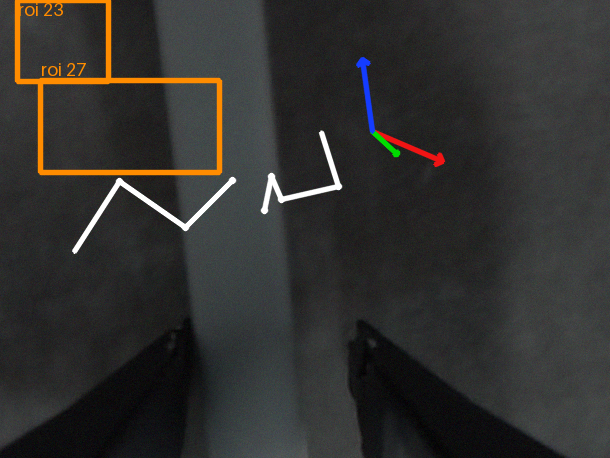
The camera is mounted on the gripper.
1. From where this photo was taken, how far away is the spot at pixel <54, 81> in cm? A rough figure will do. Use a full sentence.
The spot at pixel <54, 81> has a depth from the camera of 13 centimeters.
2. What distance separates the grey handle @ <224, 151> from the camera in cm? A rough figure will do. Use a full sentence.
Looking through the camera, the grey handle @ <224, 151> is about 11 centimeters away.
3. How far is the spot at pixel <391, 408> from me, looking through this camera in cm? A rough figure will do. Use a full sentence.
The depth of the spot at pixel <391, 408> is 10 centimeters.
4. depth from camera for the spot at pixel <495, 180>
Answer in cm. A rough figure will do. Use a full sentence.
The depth of the spot at pixel <495, 180> is 14 centimeters.
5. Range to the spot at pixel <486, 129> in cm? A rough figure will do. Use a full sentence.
The spot at pixel <486, 129> lies at roughly 14 centimeters from the camera.
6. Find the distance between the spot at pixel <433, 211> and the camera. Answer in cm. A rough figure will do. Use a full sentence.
The camera sees the spot at pixel <433, 211> at a depth of 14 centimeters.
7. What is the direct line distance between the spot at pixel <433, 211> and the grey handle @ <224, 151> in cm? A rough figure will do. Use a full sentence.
From the spot at pixel <433, 211> to the grey handle @ <224, 151> it is 5 centimeters.
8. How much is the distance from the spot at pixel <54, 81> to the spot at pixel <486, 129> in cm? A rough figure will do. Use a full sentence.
From the spot at pixel <54, 81> to the spot at pixel <486, 129> it is 9 centimeters.
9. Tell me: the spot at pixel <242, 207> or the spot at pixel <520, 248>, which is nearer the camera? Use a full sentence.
Depth-wise, of the spot at pixel <242, 207> and the spot at pixel <520, 248>, the nearer is the spot at pixel <242, 207>.
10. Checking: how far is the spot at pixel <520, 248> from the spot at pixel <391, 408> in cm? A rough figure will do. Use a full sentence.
From the spot at pixel <520, 248> to the spot at pixel <391, 408> it is 6 centimeters.
